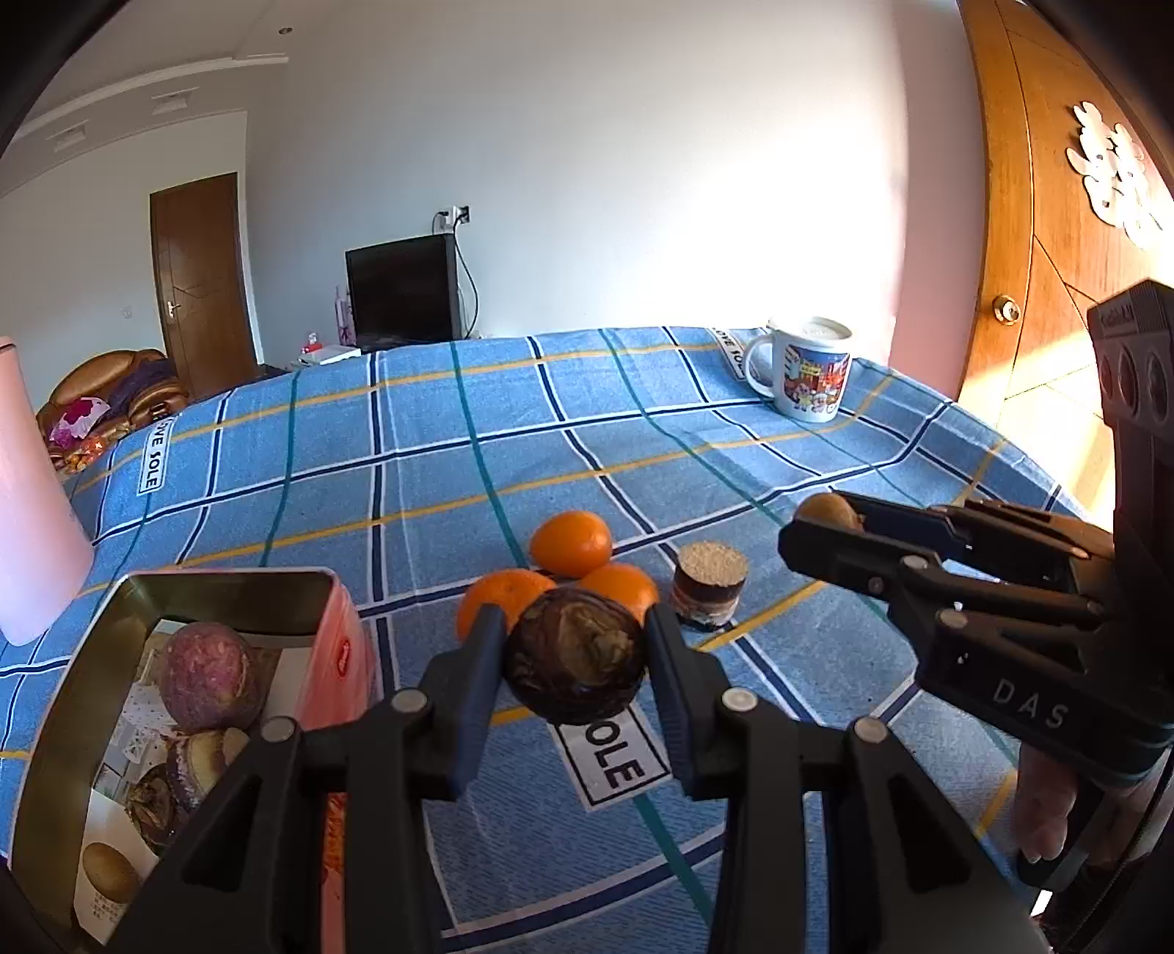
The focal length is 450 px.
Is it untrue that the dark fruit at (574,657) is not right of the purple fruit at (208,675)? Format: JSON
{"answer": "yes"}
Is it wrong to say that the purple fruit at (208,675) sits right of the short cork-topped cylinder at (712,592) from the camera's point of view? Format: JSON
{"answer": "yes"}
